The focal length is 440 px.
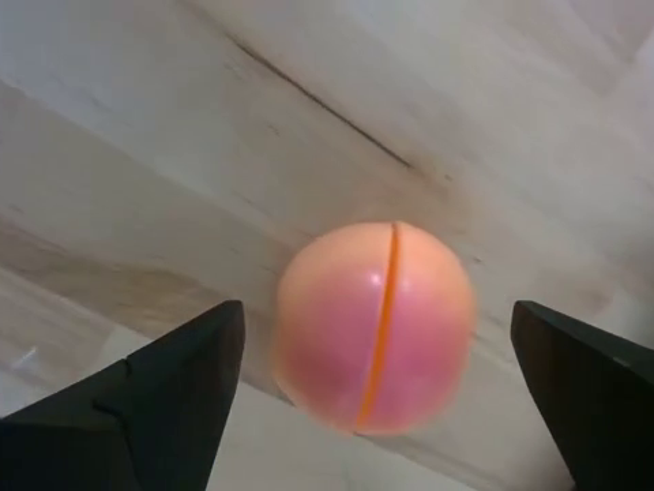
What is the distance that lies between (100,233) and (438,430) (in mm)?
127

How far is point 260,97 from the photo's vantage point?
12.3cm

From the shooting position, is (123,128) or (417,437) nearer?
(123,128)

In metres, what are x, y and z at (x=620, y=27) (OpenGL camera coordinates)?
(0.091, 0.067, -0.131)

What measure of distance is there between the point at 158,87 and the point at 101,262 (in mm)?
51

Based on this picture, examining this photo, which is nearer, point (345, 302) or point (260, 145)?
point (345, 302)

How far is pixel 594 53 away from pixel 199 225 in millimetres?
131

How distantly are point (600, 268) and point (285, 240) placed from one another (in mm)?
110

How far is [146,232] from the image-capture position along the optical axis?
12.7cm

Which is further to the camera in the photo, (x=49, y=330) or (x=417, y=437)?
(x=417, y=437)

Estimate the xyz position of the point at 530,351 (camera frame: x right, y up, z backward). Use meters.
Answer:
(0.045, -0.023, -0.095)

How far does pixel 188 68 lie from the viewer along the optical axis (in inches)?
4.68

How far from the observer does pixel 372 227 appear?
4.55 inches

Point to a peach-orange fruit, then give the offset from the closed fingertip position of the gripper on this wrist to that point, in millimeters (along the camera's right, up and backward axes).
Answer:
[375, 328], offset (-5, -1, 7)

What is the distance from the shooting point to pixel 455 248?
140 millimetres

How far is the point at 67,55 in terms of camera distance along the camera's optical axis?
0.114 meters

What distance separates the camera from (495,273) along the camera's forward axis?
145 mm

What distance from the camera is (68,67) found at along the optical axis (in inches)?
4.53
